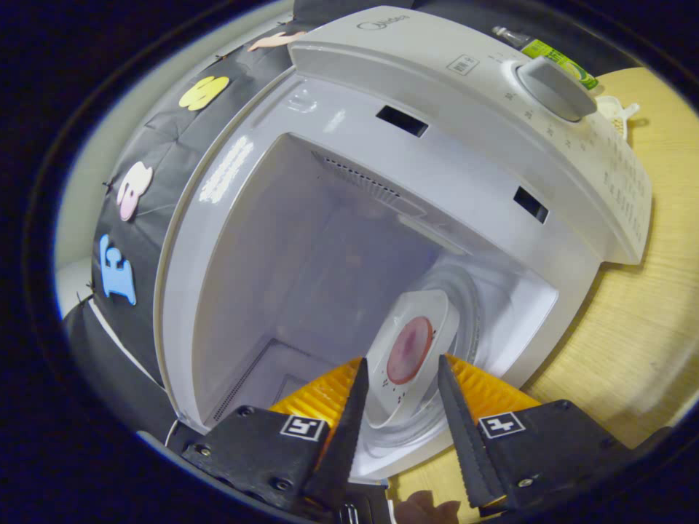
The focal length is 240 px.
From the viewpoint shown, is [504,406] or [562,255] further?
[562,255]

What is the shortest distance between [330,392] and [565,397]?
0.506 feet

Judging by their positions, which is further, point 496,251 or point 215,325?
point 215,325

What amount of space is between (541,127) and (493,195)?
0.156ft

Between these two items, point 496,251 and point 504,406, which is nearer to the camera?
point 504,406

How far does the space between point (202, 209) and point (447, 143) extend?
12.6cm

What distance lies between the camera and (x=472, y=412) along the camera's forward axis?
0.068 m

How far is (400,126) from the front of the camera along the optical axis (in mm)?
90

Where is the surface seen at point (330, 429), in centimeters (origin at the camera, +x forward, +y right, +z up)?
(6.4, -1.1, -6.9)

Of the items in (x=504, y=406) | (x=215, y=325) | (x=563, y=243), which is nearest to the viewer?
(x=504, y=406)

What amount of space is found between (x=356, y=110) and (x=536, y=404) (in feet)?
0.572

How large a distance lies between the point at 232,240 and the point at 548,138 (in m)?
0.162

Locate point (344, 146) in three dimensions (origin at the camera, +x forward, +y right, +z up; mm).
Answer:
(94, -4, 59)

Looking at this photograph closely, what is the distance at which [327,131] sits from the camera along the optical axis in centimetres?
9.2

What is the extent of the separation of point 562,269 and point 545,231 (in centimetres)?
3.2

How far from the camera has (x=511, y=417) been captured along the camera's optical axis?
0.051m

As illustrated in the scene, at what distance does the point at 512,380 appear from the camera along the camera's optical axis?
110 millimetres

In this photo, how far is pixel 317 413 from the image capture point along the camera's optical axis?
7.7cm

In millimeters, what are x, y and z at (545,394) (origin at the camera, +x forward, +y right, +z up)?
(96, 134, -111)

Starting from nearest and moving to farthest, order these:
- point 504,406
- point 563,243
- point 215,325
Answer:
point 504,406 < point 563,243 < point 215,325

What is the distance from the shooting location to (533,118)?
0.170 ft

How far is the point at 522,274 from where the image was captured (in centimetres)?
11.6

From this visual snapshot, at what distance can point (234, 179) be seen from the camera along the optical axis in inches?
3.87
